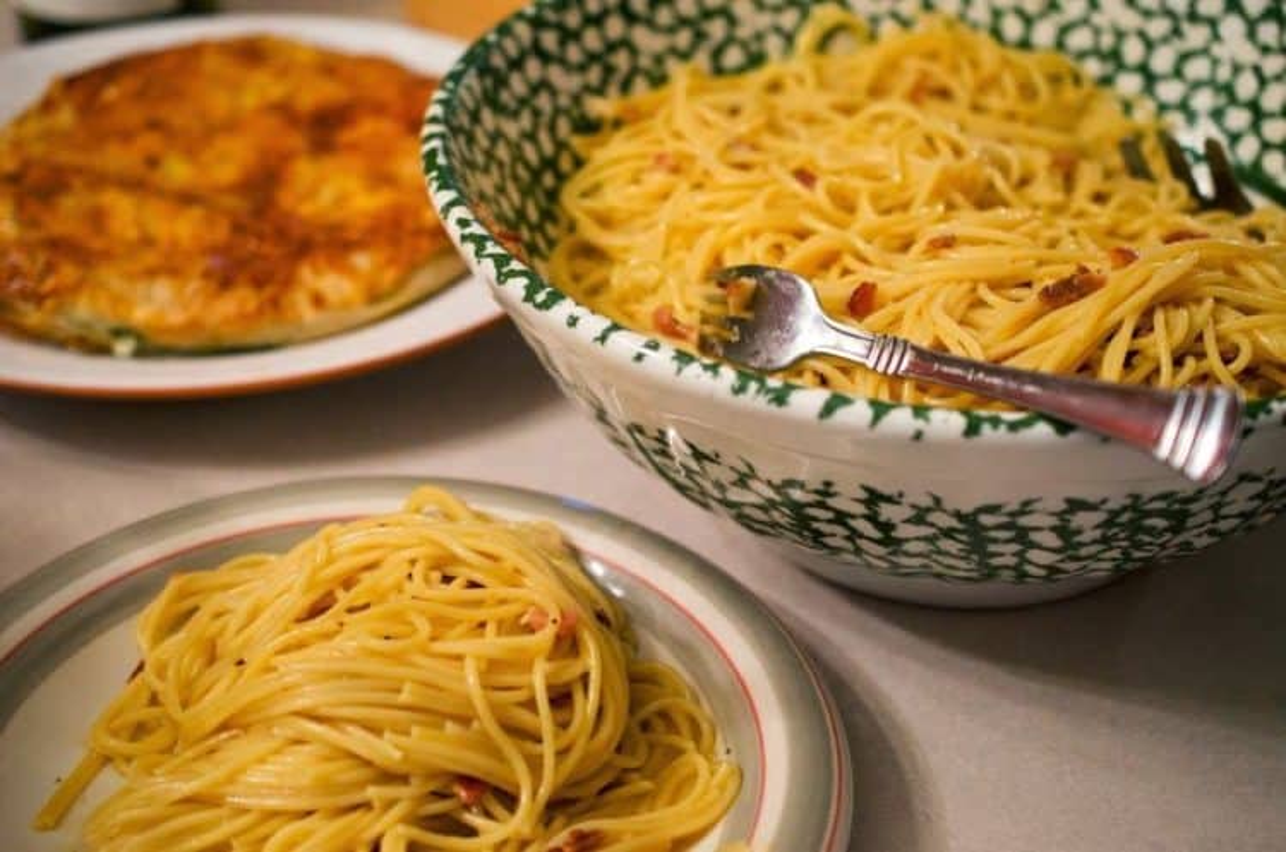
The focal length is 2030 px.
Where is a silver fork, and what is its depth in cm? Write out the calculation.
Location: (1065, 398)
Edge pixels: (721, 321), (1235, 439)
Apparent span = sqrt((1235 - 721)^2 + (439 - 321)^2) = 527 px
True span: about 15.8 cm
Depth = focal length * true span / apparent span = 2030 * 15.8 / 527 = 60.9 cm
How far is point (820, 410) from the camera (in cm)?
60.6
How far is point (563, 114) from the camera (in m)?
0.87
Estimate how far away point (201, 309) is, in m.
0.87
